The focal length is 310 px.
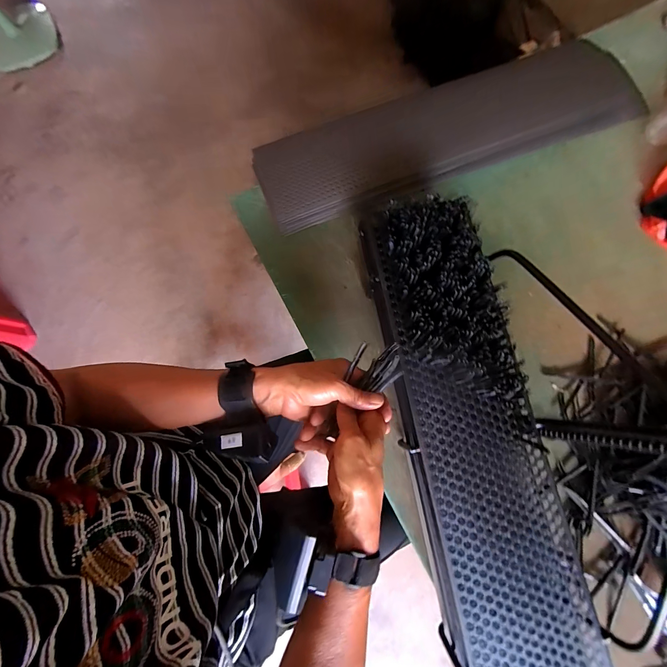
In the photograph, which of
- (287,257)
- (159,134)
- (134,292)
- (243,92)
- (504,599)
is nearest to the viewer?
(504,599)

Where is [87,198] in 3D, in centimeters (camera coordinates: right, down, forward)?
(-88.7, -48.5, 111.4)

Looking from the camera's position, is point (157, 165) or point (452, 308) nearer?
point (452, 308)

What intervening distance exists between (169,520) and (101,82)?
1568 millimetres

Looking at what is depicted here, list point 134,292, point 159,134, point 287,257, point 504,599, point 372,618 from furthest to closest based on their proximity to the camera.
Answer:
point 159,134
point 134,292
point 372,618
point 287,257
point 504,599

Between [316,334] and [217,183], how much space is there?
0.93 m

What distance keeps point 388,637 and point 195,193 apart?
149.8 cm

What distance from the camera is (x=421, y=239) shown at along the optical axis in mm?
371

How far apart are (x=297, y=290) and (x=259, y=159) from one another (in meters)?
0.23

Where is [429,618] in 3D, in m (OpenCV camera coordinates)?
(0.266, 0.787, 0.853)

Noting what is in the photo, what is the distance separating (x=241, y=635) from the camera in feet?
1.17

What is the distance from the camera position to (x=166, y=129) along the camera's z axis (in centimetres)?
116.2

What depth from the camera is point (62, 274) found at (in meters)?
1.07

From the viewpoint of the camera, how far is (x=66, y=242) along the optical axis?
1094 mm

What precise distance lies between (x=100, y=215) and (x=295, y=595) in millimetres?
1340

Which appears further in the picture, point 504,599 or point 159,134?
point 159,134

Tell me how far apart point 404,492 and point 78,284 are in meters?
1.23

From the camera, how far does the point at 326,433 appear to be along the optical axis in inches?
13.11

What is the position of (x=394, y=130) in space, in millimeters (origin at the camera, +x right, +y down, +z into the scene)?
(98, -329, 502)

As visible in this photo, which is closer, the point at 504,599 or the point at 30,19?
the point at 504,599

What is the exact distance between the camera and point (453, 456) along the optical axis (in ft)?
1.14

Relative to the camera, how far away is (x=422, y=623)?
2.787ft

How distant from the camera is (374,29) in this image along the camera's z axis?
1266 mm
